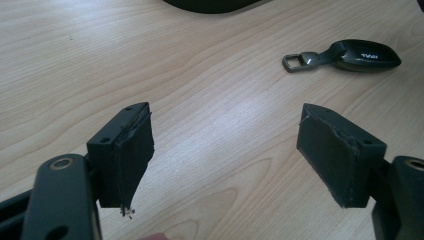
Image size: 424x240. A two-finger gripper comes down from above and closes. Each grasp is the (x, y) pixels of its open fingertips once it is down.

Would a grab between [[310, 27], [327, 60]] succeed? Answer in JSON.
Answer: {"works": false, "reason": "finger_hits_object"}

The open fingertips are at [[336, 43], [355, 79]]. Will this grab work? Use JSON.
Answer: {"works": true}

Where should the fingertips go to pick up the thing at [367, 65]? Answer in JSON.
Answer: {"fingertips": [[334, 37], [365, 87]]}

